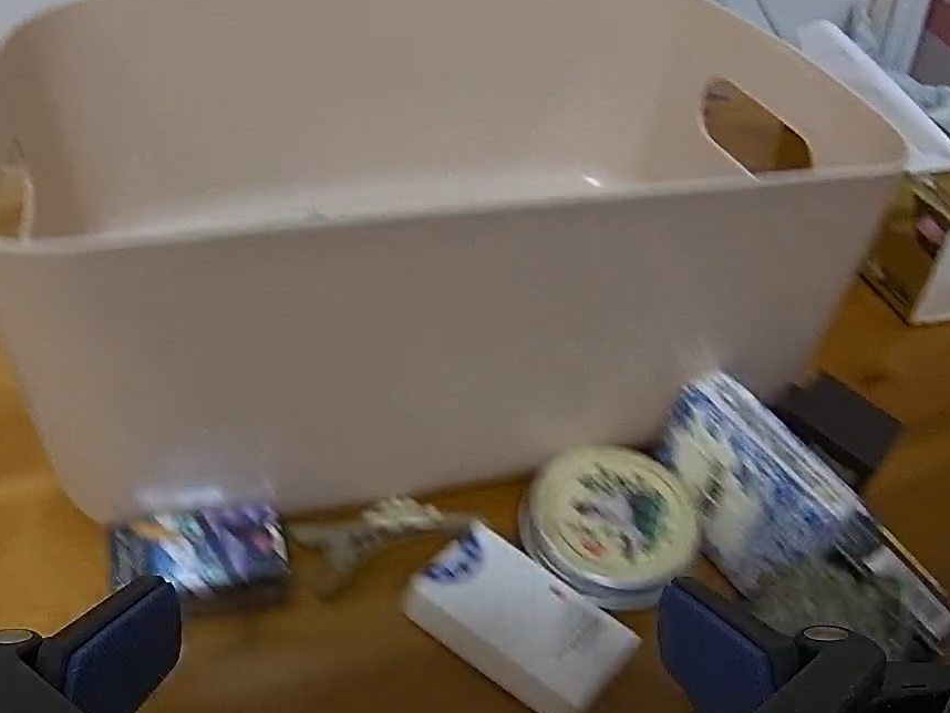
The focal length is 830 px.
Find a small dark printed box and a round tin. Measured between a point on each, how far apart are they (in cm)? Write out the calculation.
Small dark printed box: pixel (203, 551), depth ≈ 22.4 cm
Round tin: pixel (609, 524), depth ≈ 24.2 cm
Offset in the image plane ≈ 11.8 cm
Depth offset = 24.2 - 22.4 = 1.8 cm
Distance = √(offset in the image plane² + depth offset²) = √(11.8² + 1.8²) = 11.9 cm
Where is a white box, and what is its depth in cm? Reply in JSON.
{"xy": [518, 623], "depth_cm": 22.2}
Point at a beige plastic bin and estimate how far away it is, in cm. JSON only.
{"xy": [424, 286], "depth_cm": 19.1}
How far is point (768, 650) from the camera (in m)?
0.101
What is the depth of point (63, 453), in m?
0.218
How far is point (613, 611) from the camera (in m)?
0.242
